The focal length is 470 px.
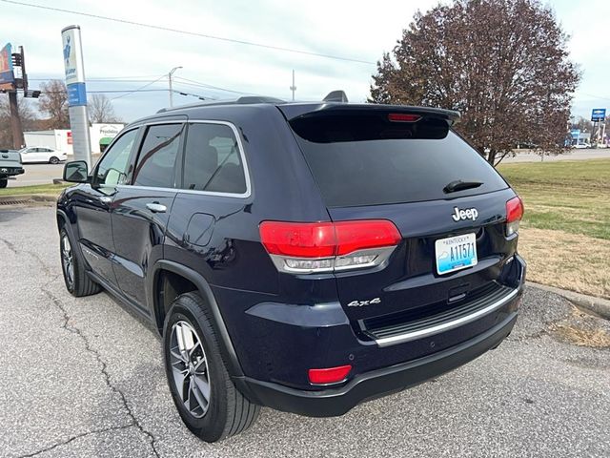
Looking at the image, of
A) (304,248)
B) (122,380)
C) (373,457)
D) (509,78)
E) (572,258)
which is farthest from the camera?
(509,78)

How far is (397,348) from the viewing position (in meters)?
2.13

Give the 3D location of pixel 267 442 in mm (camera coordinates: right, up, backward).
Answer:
(-202, -1142, -2539)

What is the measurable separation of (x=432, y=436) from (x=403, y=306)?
2.99 feet

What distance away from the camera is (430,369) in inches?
88.7

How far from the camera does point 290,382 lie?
6.80 ft

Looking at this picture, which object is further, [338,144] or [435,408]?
[435,408]

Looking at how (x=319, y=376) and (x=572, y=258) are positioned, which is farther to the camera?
(x=572, y=258)

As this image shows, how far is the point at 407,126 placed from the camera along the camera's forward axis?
2623mm

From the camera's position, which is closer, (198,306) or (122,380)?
(198,306)

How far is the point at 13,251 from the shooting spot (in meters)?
7.04

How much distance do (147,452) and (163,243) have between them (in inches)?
43.6

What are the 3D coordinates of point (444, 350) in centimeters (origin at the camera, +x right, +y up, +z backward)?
(68, -59, -231)

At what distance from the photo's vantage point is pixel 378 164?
92.7 inches

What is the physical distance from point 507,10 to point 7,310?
16.3m

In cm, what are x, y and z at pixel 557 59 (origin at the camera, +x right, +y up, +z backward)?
(834, 559, -1566)

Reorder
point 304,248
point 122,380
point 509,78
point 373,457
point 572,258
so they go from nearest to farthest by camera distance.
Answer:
1. point 304,248
2. point 373,457
3. point 122,380
4. point 572,258
5. point 509,78

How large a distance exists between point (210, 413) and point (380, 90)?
55.5ft

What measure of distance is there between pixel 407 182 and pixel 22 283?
4932mm

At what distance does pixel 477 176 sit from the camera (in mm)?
2754

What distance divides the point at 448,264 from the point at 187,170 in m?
1.57

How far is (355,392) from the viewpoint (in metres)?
2.07

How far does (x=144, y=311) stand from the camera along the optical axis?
10.7 ft
